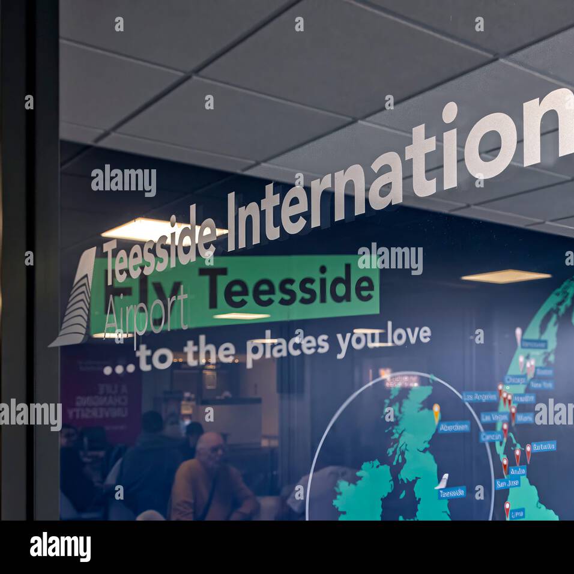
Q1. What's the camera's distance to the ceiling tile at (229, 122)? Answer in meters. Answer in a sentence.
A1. From the lens, the ceiling tile at (229, 122) is about 2.77 meters away.

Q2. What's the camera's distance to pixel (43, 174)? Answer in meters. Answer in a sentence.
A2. From the lens, pixel (43, 174) is about 2.21 meters away.

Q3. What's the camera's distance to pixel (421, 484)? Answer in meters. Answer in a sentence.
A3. From the lens, pixel (421, 484) is about 2.64 meters away.

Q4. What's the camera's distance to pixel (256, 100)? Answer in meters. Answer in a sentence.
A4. From the lens, pixel (256, 100) is about 2.68 meters away.

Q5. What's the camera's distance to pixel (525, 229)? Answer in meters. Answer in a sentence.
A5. From the lens, pixel (525, 229) is about 2.22 meters away.

